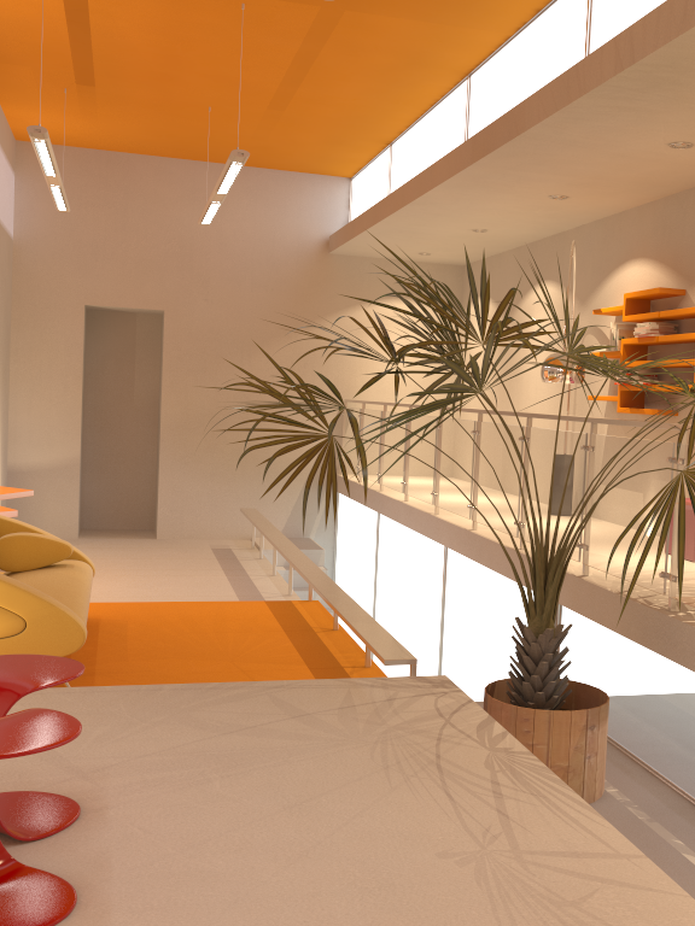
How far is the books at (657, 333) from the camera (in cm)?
800.9
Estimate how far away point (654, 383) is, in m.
7.986
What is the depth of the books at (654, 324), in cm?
802.3
